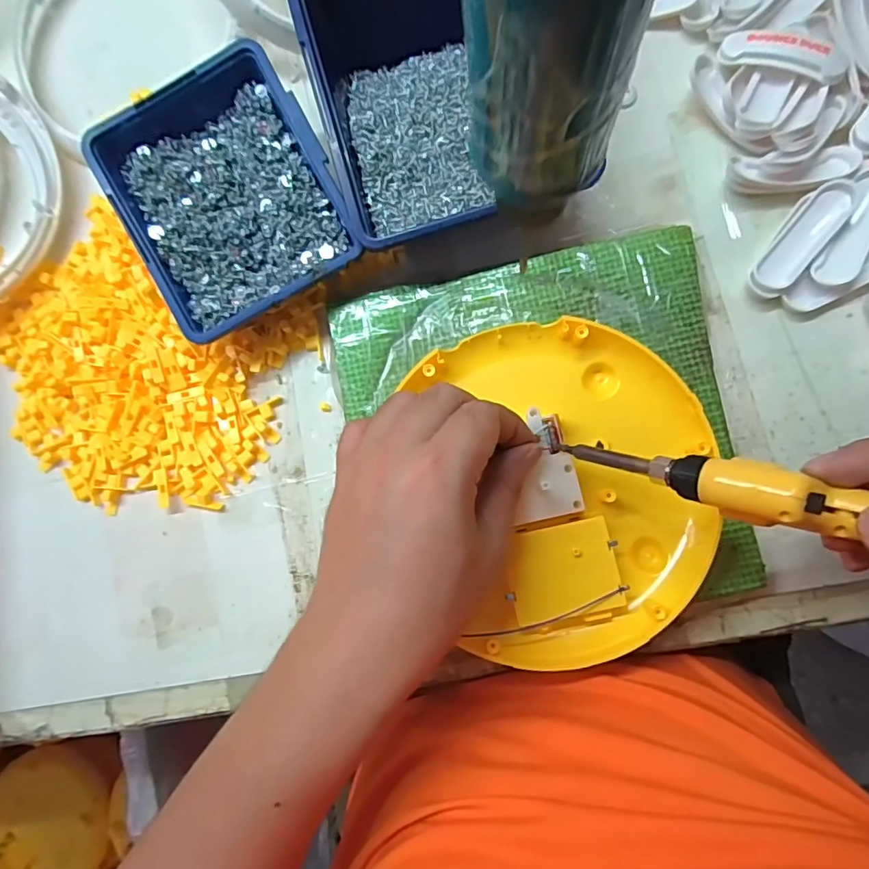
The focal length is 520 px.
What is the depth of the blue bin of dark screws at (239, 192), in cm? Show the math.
Opposite edges: (164, 84), (287, 299)
Physical size: about 15.0 cm
Size in the image = sqrt((287 - 164)^2 + (299 - 84)^2) = 248 px
Distance from the camera = focal length * physical size / size in the image = 520 * 15.0 / 248 = 31.5 cm
